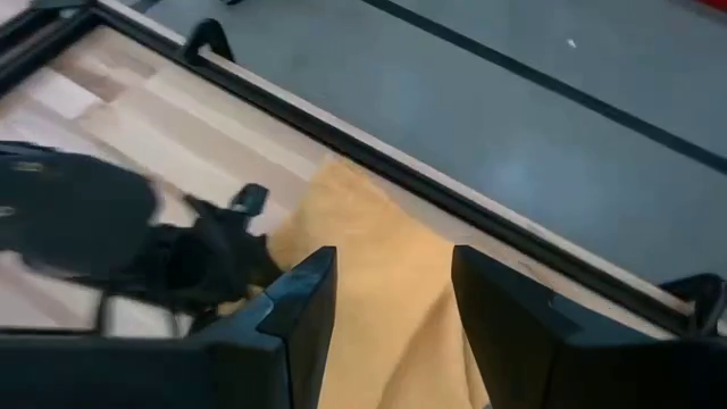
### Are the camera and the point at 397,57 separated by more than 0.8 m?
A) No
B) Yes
B)

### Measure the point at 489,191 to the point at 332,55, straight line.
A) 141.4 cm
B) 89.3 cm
B)

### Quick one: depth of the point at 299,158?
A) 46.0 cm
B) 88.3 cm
A)

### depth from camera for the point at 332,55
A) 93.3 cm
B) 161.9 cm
B)

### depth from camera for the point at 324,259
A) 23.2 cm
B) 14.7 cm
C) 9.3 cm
C)

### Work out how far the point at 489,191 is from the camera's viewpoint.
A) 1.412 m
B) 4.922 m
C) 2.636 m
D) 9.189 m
A)

